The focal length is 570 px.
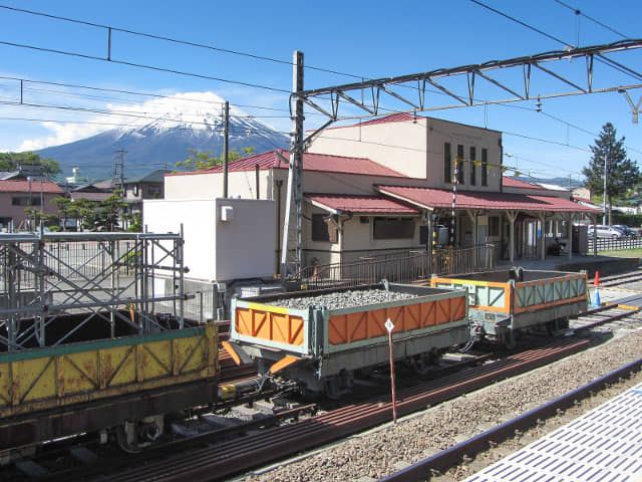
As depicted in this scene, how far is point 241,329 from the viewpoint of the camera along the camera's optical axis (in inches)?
419

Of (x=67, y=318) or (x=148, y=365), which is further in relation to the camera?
(x=67, y=318)

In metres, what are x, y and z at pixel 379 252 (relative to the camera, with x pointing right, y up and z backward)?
(2.61, -0.51, -25.42)

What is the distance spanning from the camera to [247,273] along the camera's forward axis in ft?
63.9

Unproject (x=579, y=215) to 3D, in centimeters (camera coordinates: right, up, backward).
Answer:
(1867, 185, -4138)

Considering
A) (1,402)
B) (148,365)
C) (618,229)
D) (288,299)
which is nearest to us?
(1,402)

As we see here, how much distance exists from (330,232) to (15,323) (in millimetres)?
16053

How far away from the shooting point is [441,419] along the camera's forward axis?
30.7ft

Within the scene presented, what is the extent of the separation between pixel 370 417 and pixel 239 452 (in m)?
2.44

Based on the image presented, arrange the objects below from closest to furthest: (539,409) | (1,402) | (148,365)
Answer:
1. (1,402)
2. (148,365)
3. (539,409)

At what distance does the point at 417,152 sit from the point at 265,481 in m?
24.5

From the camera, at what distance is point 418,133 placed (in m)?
29.5

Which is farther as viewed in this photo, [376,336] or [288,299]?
[288,299]

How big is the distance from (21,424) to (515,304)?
10693 millimetres

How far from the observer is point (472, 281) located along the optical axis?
46.1 feet

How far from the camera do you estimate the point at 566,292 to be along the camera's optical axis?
15.8 m

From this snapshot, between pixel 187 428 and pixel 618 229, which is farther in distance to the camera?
pixel 618 229

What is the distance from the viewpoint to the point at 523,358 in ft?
44.2

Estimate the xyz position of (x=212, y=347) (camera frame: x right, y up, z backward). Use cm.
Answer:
(-160, -157, -840)

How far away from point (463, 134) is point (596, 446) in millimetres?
25806

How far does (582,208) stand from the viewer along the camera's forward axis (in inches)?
1470

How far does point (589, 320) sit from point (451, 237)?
767 cm

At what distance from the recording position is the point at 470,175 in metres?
33.2
